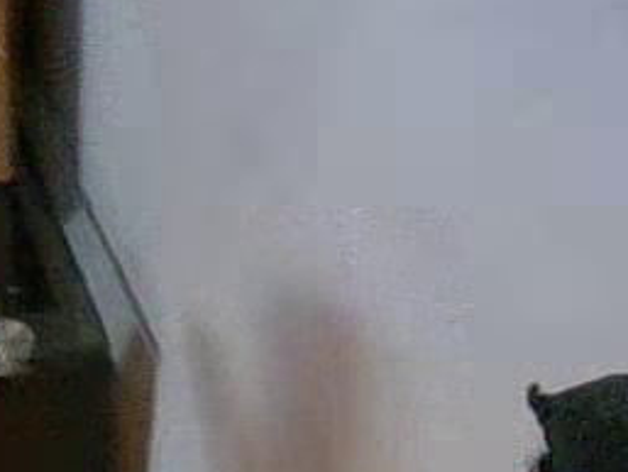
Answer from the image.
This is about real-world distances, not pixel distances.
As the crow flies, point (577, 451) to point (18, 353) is 35.6 centimetres.
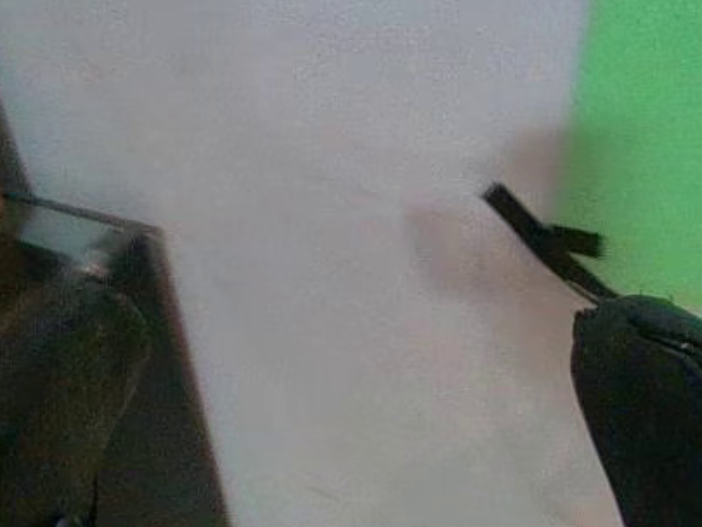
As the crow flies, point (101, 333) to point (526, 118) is 32.3 centimetres.
